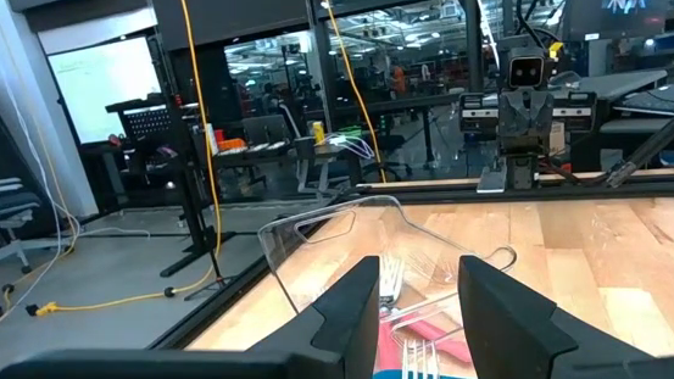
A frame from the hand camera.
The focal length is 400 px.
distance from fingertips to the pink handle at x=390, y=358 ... 0.275 m
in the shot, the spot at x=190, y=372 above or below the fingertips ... below
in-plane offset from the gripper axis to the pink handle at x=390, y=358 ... left by 0.003 m, down by 0.199 m
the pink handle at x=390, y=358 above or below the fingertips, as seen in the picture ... below
